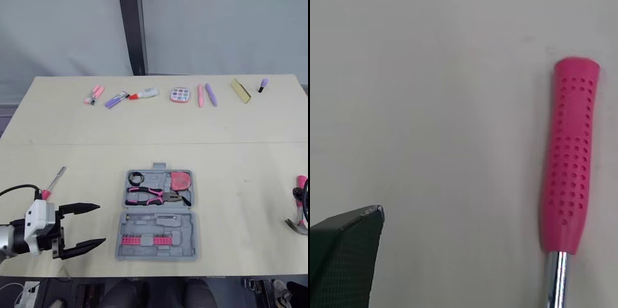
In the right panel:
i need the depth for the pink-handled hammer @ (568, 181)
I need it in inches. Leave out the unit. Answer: 6.4
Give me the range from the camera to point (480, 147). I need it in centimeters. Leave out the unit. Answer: 18.9
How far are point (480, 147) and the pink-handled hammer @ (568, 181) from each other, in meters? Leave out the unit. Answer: 0.049
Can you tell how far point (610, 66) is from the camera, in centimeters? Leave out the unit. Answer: 19.7
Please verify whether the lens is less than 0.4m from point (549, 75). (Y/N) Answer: Y
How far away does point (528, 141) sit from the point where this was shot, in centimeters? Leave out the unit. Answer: 18.7
